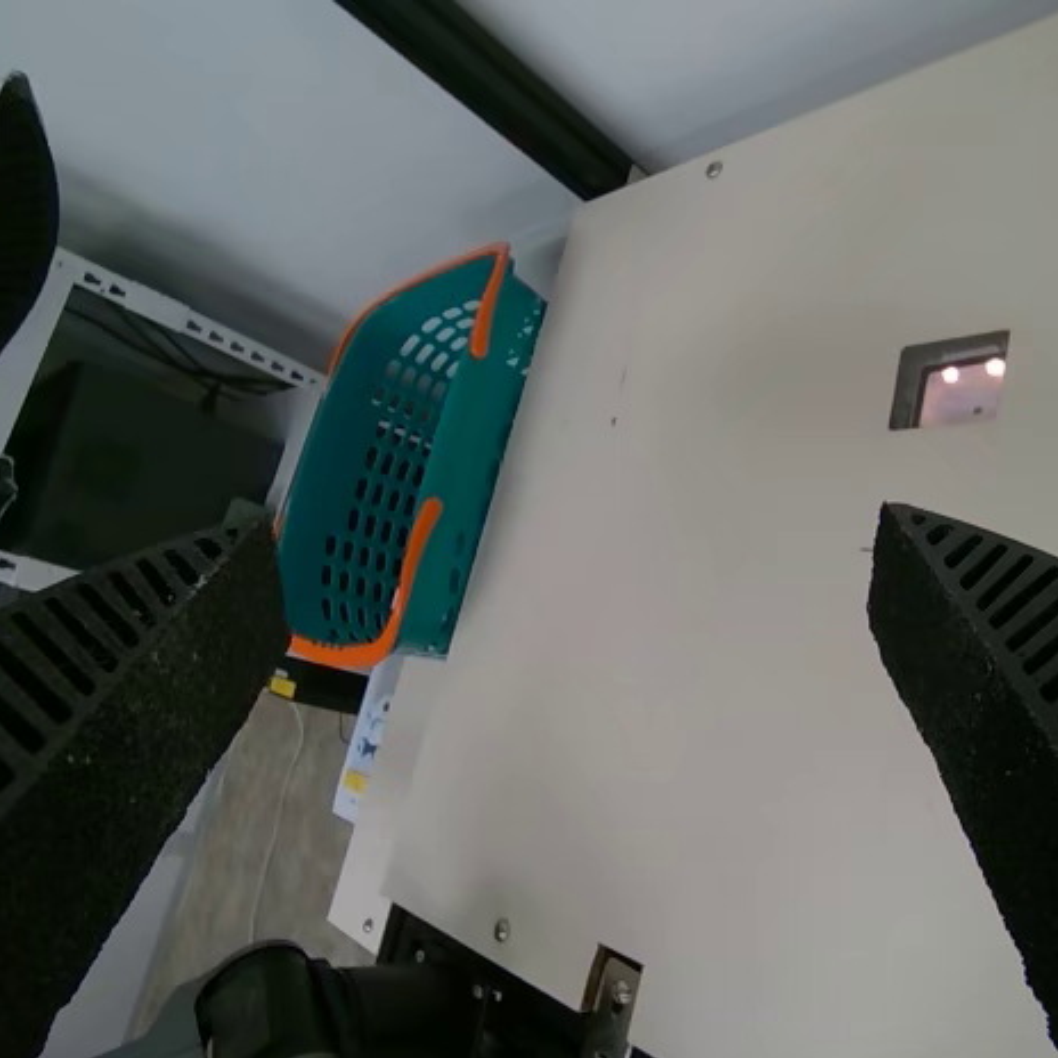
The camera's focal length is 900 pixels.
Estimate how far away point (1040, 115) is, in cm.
48.6
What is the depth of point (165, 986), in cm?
252.2
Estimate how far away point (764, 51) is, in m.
0.650
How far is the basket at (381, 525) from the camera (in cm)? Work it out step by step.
Real size: about 39.7 cm
Edges: (340, 667), (456, 261)
Size in the image = sqrt((456 - 340)^2 + (667 - 261)^2) = 422 px
Distance = focal length * real size / size in the image = 900 * 39.7 / 422 = 84.7 cm
